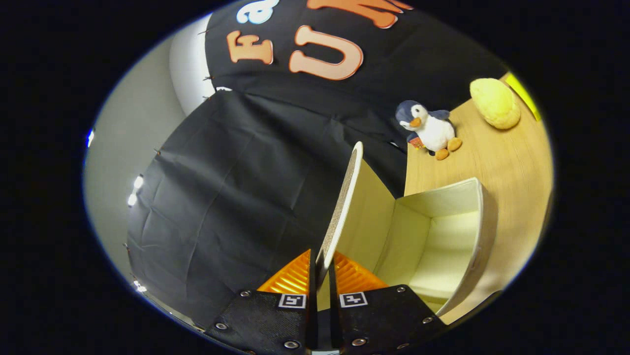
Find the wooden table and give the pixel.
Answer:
(507, 162)

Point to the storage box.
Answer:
(475, 222)

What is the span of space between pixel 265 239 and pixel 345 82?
943 millimetres

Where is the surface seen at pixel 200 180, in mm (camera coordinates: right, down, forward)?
(-685, -26, 741)

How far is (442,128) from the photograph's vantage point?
1.151 ft

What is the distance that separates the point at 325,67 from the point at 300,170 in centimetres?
61.3

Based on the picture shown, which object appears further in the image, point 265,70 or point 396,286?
point 265,70

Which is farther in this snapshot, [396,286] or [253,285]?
[253,285]

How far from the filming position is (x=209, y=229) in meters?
0.675

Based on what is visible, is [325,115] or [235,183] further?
[325,115]

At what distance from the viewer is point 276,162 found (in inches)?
33.17

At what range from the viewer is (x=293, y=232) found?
752mm

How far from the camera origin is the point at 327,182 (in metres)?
0.858

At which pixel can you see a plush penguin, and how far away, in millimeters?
[429, 128], 375 millimeters

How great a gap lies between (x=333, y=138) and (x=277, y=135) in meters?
0.330

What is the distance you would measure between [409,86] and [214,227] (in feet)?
3.898

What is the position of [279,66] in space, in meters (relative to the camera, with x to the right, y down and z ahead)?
(-0.207, -0.688, 0.591)

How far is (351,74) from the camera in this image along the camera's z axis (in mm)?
541

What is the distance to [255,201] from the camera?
2.511 ft

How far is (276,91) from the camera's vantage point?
32.14 inches
